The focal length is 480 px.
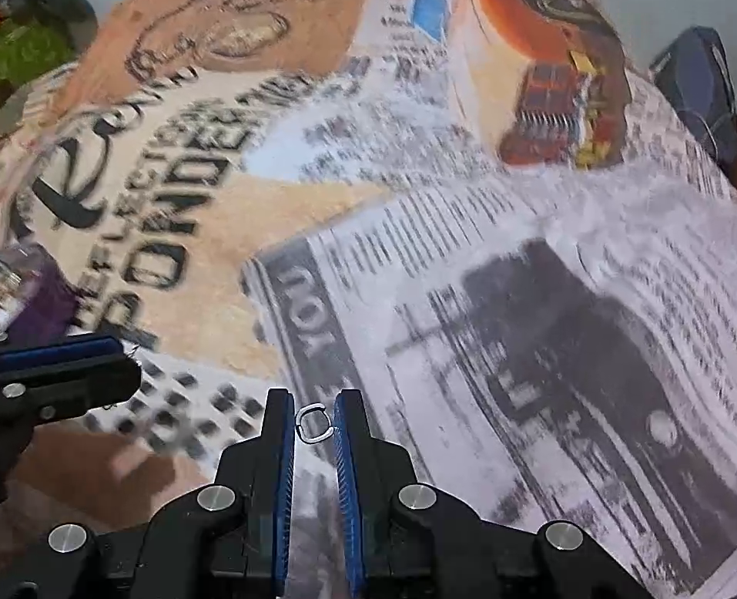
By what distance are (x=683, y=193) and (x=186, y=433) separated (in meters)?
0.32

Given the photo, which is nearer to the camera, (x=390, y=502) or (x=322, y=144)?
(x=390, y=502)

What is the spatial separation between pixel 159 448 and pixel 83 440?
1.59 inches

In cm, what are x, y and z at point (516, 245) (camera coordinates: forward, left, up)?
(22.3, -7.2, 2.6)

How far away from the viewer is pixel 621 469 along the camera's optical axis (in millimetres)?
127

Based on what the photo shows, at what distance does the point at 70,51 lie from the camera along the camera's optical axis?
1409mm

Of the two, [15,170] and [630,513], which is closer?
[630,513]

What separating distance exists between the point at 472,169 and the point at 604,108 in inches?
9.44

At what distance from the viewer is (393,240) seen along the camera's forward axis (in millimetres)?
228

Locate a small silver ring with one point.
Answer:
[314, 423]

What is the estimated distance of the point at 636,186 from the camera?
26.5cm

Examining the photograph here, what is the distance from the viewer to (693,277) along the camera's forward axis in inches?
7.08

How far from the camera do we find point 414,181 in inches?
9.87

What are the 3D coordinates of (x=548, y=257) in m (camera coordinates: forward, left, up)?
(0.217, -0.087, 0.019)

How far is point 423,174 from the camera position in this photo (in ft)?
0.84

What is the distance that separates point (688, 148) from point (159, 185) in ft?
1.40

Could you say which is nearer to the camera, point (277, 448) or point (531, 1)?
point (277, 448)

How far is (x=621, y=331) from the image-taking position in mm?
168
